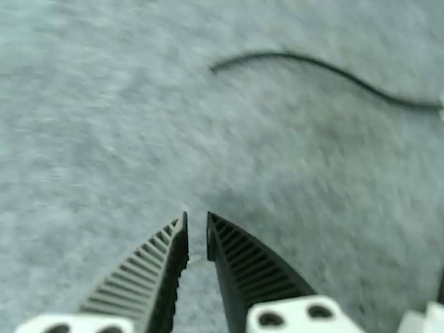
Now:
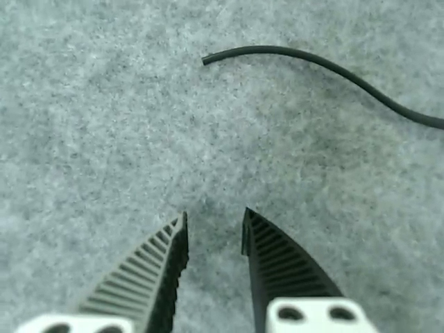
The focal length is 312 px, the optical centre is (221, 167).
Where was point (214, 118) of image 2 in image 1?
[226, 117]
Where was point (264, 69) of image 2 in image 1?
[266, 73]
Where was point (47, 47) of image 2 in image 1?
[84, 70]
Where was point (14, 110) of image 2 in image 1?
[61, 123]
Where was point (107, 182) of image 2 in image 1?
[141, 177]
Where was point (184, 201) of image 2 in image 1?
[207, 191]
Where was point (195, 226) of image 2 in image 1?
[217, 210]
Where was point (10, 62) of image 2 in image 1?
[55, 85]
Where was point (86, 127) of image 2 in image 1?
[120, 133]
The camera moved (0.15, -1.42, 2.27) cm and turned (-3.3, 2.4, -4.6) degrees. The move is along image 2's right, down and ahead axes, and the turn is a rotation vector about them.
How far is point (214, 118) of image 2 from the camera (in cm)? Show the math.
Match in image 1: (226, 117)
Lens distortion: small
Corrected for the turn = (226, 117) rotated by (3.3, -2.4, 4.6) degrees = (218, 98)
Disparity in y = 98 - 118 = -20 px
Pixels from centre = 98 - 167 = -69 px
Depth = (focal length × move down - pixels from centre × move ahead) / disparity = (312 × (-1.42) - (-69) × 2.27) / (-20) = (-443.04 - (-156.63)) / (-20) = -286.41 / (-20) = 14.3 cm
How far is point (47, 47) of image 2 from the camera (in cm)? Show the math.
Match in image 1: (84, 70)
Lens distortion: small
Corrected for the turn = (84, 70) rotated by (3.3, -2.4, 4.6) degrees = (74, 36)
Disparity in x = 74 - 47 = 27 px
Pixels from centre = 74 - 221 = -147 px
Depth = (focal length × move right - pixels from centre × move ahead) / disparity = (312 × 0.15 - (-147) × 2.27) / 27 = (46.8 - (-333.69)) / 27 = 380.49 / 27 = 14.1 cm
